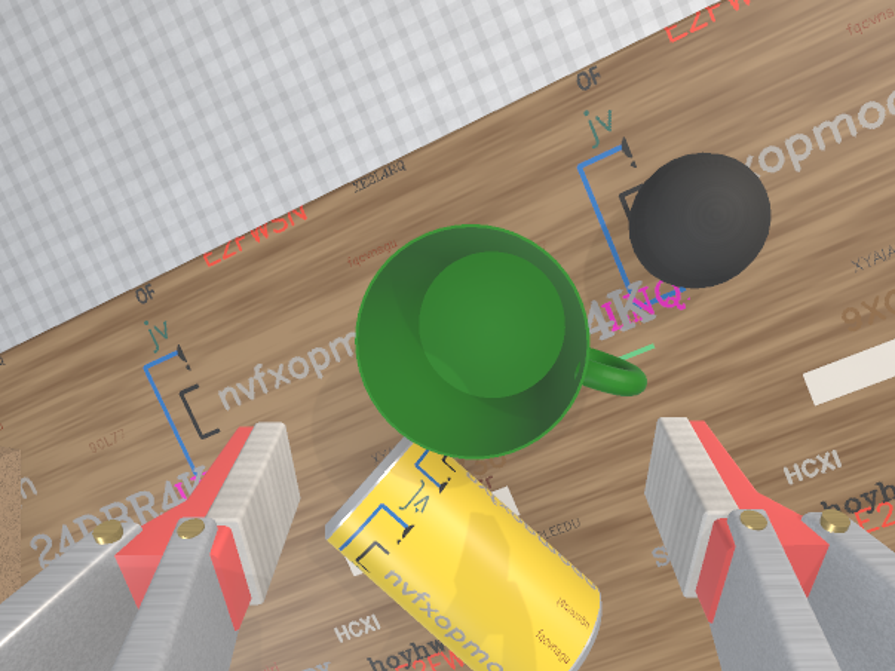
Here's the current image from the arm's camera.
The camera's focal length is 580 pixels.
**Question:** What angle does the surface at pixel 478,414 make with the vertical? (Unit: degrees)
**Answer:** 3°

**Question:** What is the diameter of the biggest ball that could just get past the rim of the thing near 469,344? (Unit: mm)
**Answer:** 80 millimeters

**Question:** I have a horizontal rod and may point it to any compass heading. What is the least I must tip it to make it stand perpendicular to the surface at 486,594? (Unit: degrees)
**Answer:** 71°

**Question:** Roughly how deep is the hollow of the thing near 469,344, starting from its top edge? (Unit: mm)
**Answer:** 87 millimeters

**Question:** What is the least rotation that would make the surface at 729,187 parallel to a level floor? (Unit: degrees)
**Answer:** 25°

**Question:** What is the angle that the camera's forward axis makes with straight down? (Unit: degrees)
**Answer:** 11°

